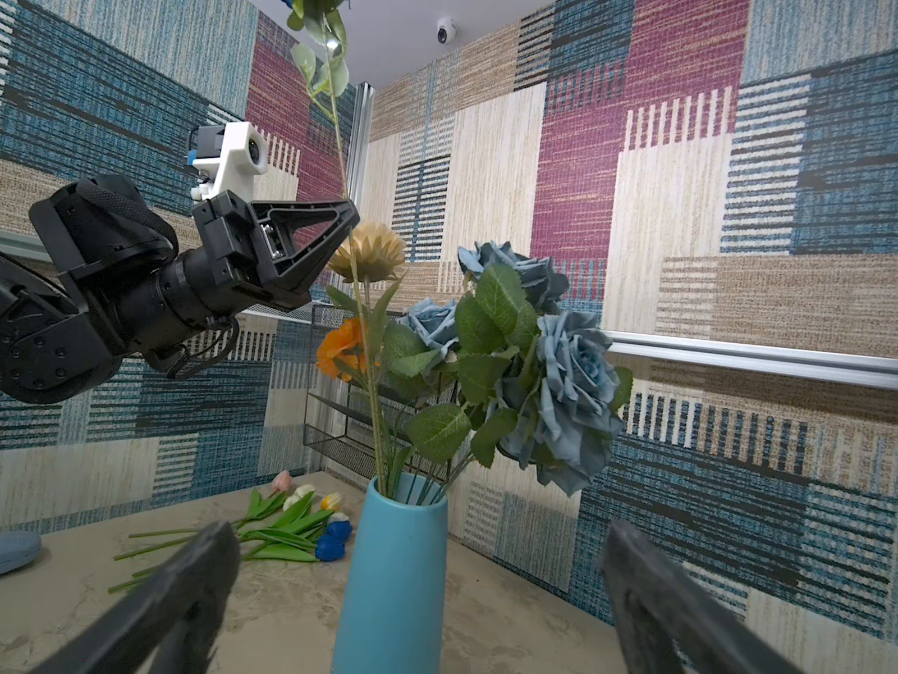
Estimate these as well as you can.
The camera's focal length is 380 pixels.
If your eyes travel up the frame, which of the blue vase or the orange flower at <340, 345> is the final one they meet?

The orange flower

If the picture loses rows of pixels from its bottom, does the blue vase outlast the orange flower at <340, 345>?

No

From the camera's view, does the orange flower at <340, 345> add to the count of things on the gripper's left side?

Yes

